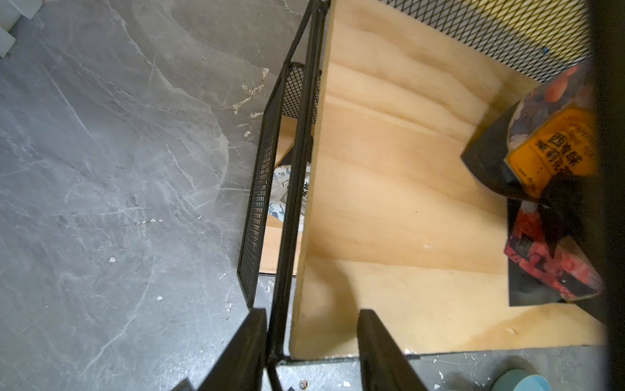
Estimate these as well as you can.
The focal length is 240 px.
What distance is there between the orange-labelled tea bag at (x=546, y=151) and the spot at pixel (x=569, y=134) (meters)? Approx. 0.011 m
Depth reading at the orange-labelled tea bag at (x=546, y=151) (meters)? Approx. 0.130 m
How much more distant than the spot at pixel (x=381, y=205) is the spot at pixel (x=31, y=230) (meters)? Approx. 0.078 m
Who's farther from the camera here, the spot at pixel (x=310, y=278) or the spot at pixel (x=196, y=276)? The spot at pixel (x=196, y=276)
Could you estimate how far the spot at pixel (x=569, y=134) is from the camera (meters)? Approx. 0.124 m
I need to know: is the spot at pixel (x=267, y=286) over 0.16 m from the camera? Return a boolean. True
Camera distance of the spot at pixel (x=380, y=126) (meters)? Approx. 0.117 m
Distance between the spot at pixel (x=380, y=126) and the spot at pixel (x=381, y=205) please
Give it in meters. Approx. 0.035 m
